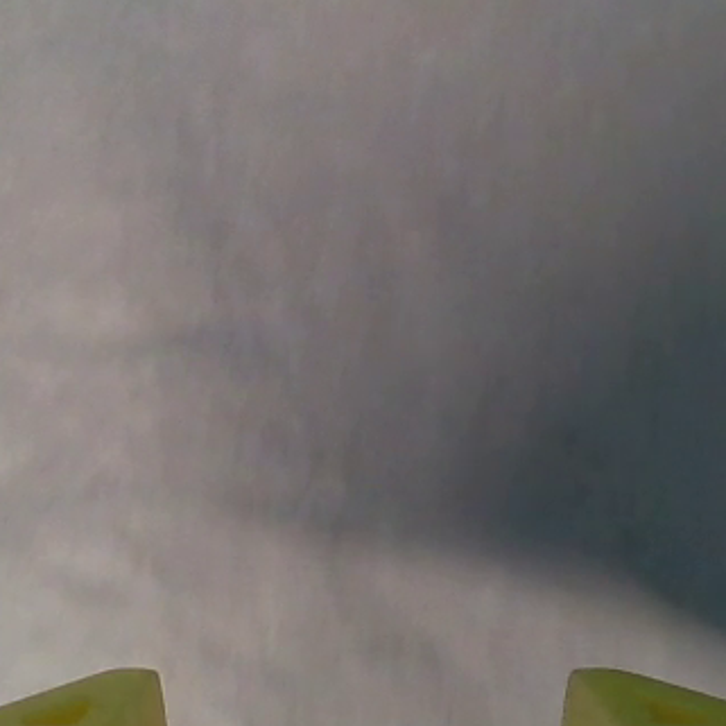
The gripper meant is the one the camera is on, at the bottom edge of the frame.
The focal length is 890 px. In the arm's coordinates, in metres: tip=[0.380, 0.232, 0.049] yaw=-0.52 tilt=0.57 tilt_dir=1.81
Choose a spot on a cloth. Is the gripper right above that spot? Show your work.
Cloth: pixel (191, 286)
Spot straight below the gripper: (457, 619)
Error right in the image ≈ -0.043 m
Error up in the image ≈ 0.048 m
Image right, in the arm's axes = (cos(yaw), sin(yaw)) = (cos(-0.52), sin(-0.52)) = (0.868, -0.497)
Image up, in the arm's axes = (-sin(yaw), cos(yaw)) = (0.497, 0.868)
Move = error right * image right + error up * image up = -0.043 * (0.868, -0.497) + 0.048 * (0.497, 0.868) = (-0.013, 0.063) m
Target = tip + move = (0.380, 0.232) + (-0.013, 0.063) = (0.367, 0.295) m
Distance to move = sqrt((-0.013)^2 + 0.063^2) = 0.064 m
Lined up (within 0.02 m)? 0.064 >= 0.02, so no
